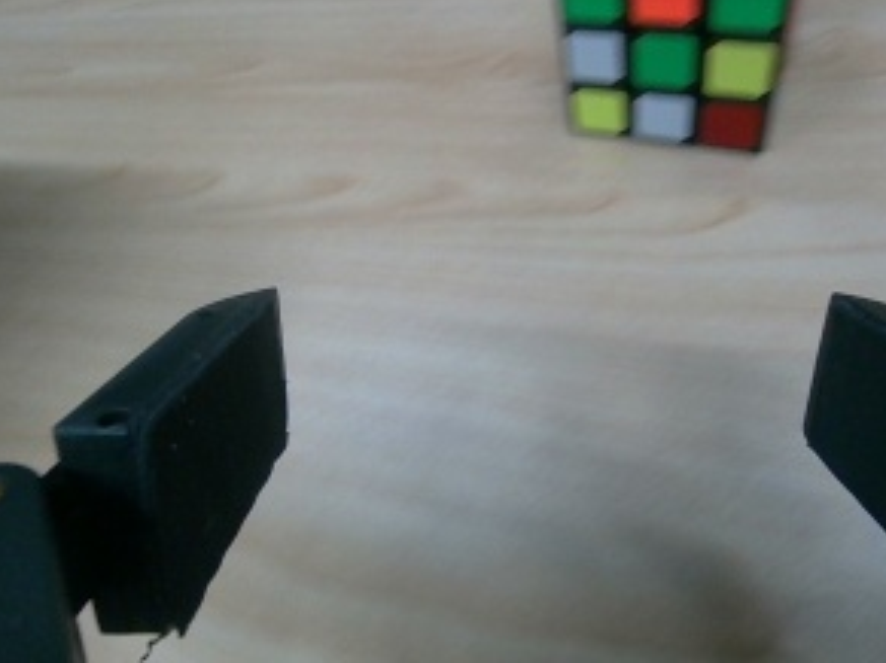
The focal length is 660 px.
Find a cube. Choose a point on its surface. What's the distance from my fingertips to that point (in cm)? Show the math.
Where the fingertips would meet: pixel (532, 336), depth ≈ 11.2 cm
Cube: pixel (671, 34), depth ≈ 16.8 cm
Forward = object depth - fingertip depth = 16.8 - 11.2 = 5.6 cm
Right of the fingertips ≈ 4.0 cm
Down from the fingertips ≈ -7.4 cm
Total distance = √(forward² + right² + down²) = √(5.6² + 4.0² + (-7.4)²) = 10.1 cm
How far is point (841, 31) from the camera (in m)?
0.21
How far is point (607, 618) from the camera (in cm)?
12.4
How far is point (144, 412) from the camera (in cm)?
6.5
